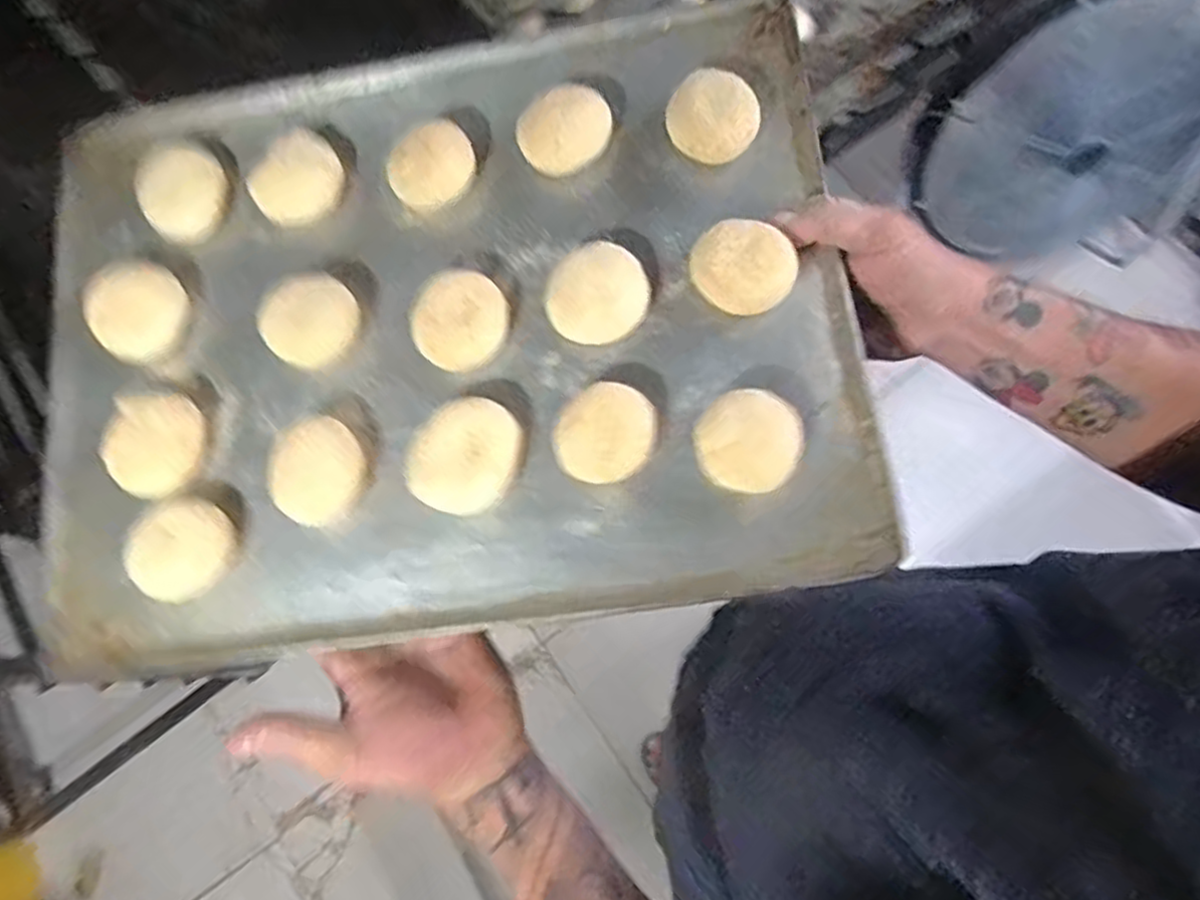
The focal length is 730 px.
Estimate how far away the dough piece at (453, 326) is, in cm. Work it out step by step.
Edge pixels: (460, 268), (460, 372)
Physical size ≈ 5.6 cm
Size in the image = 372 - 268 = 104 px
Distance = focal length · physical size / size in the image = 730 · 5.6 / 104 = 39.3 cm
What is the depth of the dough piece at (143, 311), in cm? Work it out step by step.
Edge pixels: (82, 309), (191, 309)
Physical size ≈ 6.3 cm
Size in the image = 191 - 82 = 109 px
Distance = focal length · physical size / size in the image = 730 · 6.3 / 109 = 42.2 cm
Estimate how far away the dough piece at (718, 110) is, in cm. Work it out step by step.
Edge pixels: (714, 67), (714, 166)
Physical size ≈ 5.5 cm
Size in the image = 166 - 67 = 99 px
Distance = focal length · physical size / size in the image = 730 · 5.5 / 99 = 40.6 cm
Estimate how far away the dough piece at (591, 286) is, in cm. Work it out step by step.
Edge pixels: (544, 292), (651, 292)
Physical size ≈ 5.8 cm
Size in the image = 651 - 544 = 107 px
Distance = focal length · physical size / size in the image = 730 · 5.8 / 107 = 39.6 cm
